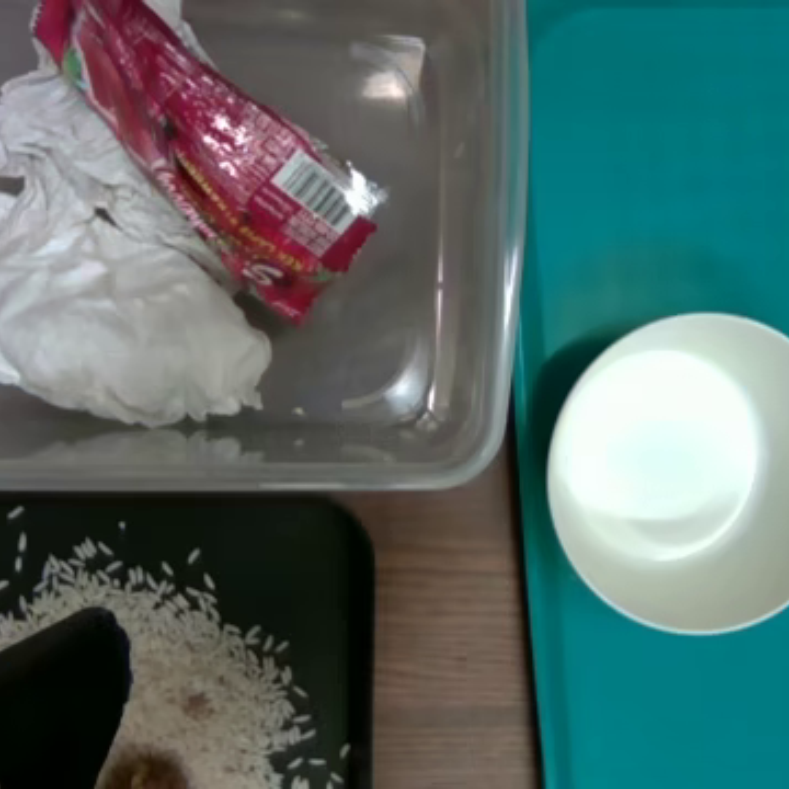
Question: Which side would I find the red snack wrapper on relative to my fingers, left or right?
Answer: left

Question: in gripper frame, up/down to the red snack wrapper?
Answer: up by 21 millimeters

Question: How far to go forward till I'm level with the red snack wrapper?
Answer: about 195 millimeters

